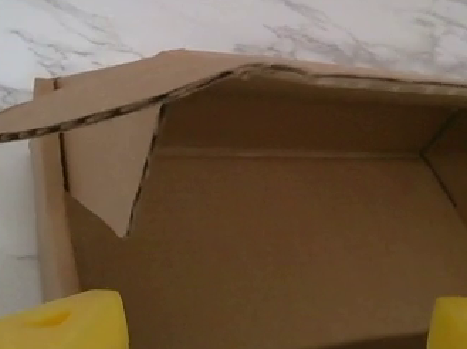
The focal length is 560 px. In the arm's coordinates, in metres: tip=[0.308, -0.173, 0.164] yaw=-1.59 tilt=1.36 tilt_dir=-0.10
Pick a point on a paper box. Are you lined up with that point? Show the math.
Paper box: at (290, 237)
Going straight down, the gripper lands: below the picture
Offset right in the picture ~ 0.065 m
Offset up in the picture ~ 0.145 m
Picture right, in the arm's axes = (cos(yaw), sin(yaw)) = (cos(-1.59), sin(-1.59)) = (-0.019, -1.000)
Picture up, in the arm's axes = (-sin(yaw), cos(yaw)) = (1.000, -0.019)
Move = offset right * picture right + offset up * picture up = 0.065 * (-0.019, -1.000) + 0.145 * (1.000, -0.019) = (0.144, -0.068) m
New position = tip + move = (0.308, -0.173) + (0.144, -0.068) = (0.452, -0.241) m
Length of the move = sqrt(0.144**2 + (-0.068)**2) = 0.159 m
Lined up (within 0.02 m)? 0.159 >= 0.02, so no
